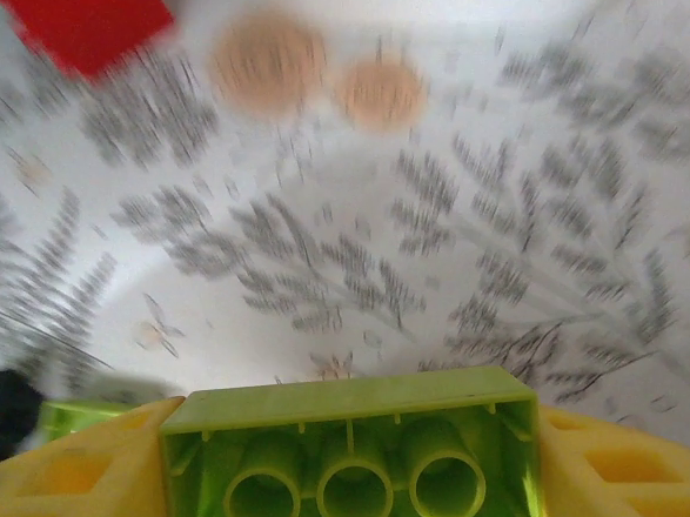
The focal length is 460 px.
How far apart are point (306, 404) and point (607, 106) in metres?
0.15

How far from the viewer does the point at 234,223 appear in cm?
15.8

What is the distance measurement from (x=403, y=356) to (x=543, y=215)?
2.62 inches

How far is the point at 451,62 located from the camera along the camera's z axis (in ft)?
0.52

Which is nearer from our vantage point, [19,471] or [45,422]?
[19,471]

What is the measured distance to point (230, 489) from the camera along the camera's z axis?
7.4cm

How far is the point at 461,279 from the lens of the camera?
0.15 meters

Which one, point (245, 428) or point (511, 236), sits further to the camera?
point (511, 236)

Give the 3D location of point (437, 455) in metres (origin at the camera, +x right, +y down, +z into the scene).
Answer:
(0.014, 0.030, 0.071)

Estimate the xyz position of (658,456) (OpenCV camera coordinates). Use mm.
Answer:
(46, 29, 66)

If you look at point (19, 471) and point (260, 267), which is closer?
point (19, 471)

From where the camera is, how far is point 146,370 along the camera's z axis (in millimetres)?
155

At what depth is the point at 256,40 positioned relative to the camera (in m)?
0.16

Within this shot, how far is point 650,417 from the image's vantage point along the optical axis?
0.477 ft

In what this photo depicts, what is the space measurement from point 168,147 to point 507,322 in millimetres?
131

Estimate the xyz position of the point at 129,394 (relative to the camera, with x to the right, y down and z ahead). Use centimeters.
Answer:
(-7.2, 4.6, 15.4)

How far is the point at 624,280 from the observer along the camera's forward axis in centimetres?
15.0

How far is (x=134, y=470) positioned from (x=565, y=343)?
0.432 ft

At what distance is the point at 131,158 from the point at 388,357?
0.11 m

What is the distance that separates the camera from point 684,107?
0.506 ft

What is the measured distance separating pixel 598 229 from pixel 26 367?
200 millimetres
